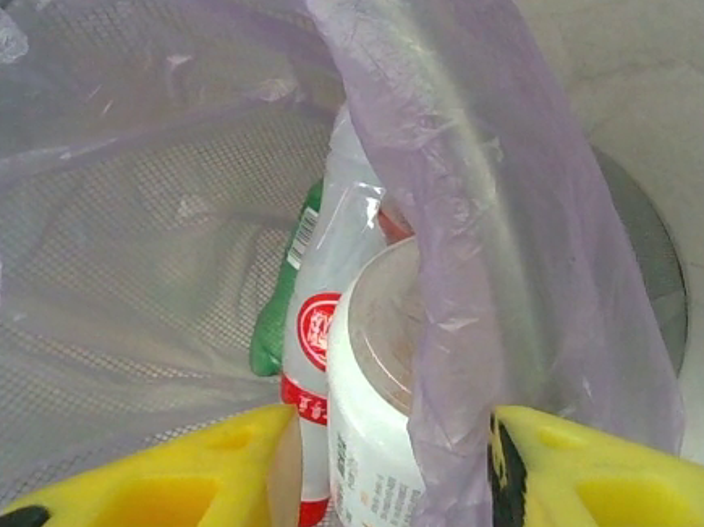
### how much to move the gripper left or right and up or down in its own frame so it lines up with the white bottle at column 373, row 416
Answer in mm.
Left 4 millimeters, down 36 millimeters

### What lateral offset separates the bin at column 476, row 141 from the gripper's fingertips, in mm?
Right 13 millimeters

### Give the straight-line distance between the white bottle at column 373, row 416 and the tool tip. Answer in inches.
~2.1 inches

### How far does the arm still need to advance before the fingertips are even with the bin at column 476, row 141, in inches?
~1.0 inches

